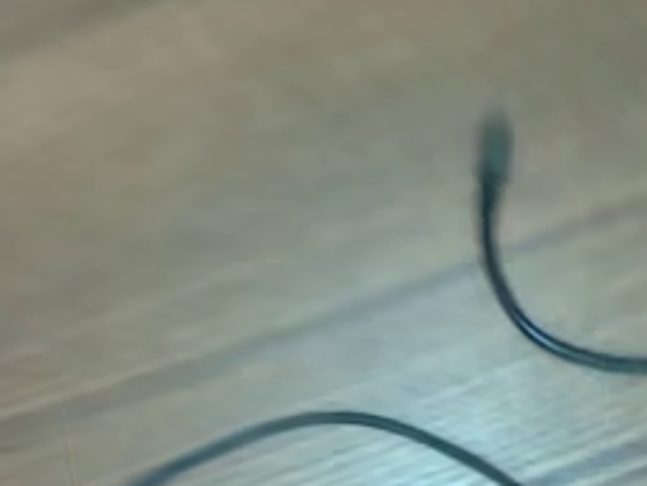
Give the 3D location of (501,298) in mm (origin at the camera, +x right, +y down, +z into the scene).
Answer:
(67, 21, 337)

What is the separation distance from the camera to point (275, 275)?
36.4cm

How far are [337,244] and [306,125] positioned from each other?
0.054 metres

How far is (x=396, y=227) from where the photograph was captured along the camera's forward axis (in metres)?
0.358

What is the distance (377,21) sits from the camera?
1.284 ft

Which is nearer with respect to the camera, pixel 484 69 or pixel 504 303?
pixel 504 303

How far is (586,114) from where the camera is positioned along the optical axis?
35.5 cm

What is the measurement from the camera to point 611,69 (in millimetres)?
359

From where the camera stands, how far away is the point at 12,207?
404 millimetres

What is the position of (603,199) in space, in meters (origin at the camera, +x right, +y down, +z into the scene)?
(0.106, -0.017, 0.341)

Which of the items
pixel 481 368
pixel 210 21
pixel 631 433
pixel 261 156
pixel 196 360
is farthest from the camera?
pixel 210 21

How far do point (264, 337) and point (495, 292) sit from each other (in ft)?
0.297

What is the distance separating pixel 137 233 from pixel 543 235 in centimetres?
16.4

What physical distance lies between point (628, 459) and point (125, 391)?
0.192 meters

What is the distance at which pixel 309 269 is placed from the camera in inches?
14.21

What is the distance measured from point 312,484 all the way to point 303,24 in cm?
19.3

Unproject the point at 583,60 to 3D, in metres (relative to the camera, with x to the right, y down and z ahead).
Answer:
(0.104, -0.072, 0.363)

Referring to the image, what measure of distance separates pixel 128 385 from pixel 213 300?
46 mm

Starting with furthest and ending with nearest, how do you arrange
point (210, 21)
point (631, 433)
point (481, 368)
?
point (210, 21), point (481, 368), point (631, 433)

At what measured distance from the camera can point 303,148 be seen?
1.246 ft

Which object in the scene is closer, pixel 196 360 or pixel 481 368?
pixel 481 368

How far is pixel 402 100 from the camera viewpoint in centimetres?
37.6

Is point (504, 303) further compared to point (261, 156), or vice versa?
point (261, 156)
